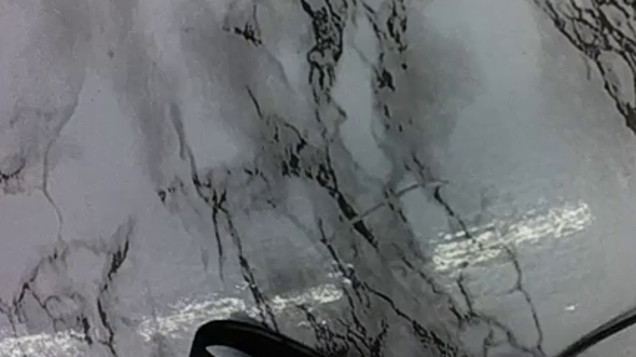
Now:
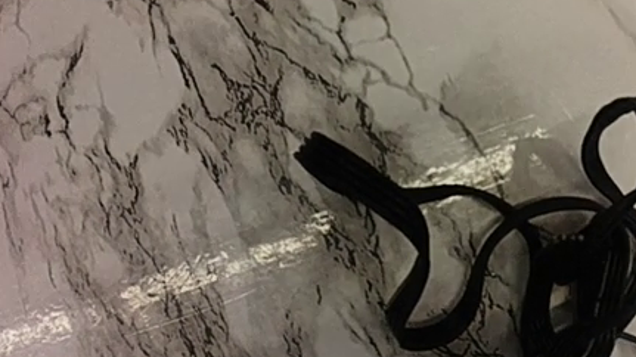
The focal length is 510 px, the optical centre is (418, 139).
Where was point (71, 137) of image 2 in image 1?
[117, 353]
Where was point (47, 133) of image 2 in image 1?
[87, 340]
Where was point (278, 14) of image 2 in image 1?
[383, 248]
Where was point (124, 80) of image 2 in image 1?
[183, 301]
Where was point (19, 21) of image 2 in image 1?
[47, 186]
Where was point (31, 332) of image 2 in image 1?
out of view
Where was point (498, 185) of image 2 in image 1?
out of view
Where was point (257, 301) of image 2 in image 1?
out of view
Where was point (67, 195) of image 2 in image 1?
out of view
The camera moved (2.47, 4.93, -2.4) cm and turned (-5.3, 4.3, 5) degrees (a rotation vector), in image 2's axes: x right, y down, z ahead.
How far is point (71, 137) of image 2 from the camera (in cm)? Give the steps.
In image 1: (117, 353)
Lens distortion: too large to triangulate
Depth by eye ≈ 12.4 cm
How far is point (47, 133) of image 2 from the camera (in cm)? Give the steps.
In image 1: (87, 340)
Lens distortion: too large to triangulate
Depth by eye ≈ 12.3 cm
